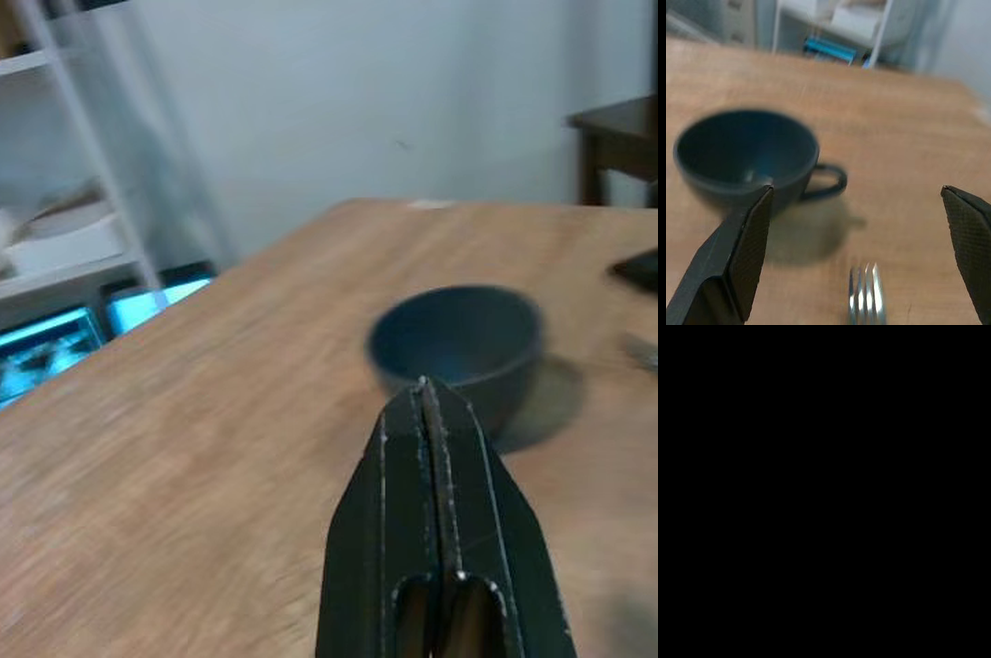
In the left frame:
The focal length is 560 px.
In the real scene, point (111, 184) and point (12, 501) are separated by 28in, point to point.
Measured from the camera, point (12, 501) is 14in away.
Point (54, 423) is at a depth of 17in.
Looking through the camera, point (246, 613) is about 10in away.
From the viewpoint of this photo, point (17, 368) is 42in away.
The direct distance between point (246, 613) and point (54, 423) works out to 10in.
Between point (111, 184) and point (608, 575), the one that lies farther from the camera is point (111, 184).
Going straight from point (100, 256) to point (608, 575) covers 38in.
